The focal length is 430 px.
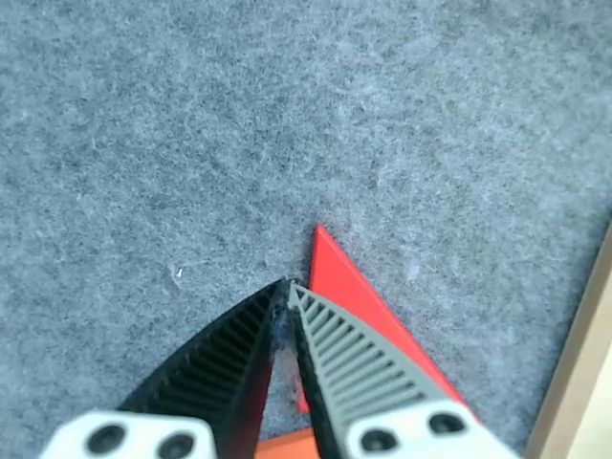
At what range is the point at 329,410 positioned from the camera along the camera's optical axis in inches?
3.33

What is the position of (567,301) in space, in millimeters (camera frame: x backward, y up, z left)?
(-158, -26, -96)

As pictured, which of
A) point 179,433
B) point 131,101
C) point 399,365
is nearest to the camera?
point 179,433

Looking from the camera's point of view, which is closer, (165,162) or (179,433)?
(179,433)

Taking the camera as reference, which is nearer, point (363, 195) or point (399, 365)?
point (399, 365)

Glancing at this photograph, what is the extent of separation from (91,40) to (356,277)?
0.398 feet

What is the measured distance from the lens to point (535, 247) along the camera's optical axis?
156 mm

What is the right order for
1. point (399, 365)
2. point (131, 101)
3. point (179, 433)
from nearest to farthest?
point (179, 433)
point (399, 365)
point (131, 101)

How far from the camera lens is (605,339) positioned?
151 millimetres

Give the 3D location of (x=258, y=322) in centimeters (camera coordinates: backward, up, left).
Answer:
(-11.5, -2.4, 1.2)

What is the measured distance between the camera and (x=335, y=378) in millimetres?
93

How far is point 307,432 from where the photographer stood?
0.519ft

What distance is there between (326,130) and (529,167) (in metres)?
0.073

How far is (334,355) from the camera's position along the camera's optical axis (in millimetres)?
100

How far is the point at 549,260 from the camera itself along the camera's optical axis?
0.513 feet

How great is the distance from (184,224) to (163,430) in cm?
9.0

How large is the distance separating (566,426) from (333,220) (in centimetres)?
11.1

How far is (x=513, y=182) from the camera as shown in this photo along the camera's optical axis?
15.4cm

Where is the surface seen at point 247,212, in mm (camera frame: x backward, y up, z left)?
(-154, 7, 20)

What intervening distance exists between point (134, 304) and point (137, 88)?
0.249ft

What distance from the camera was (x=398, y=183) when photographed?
0.502 ft

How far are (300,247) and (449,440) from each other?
0.295 ft
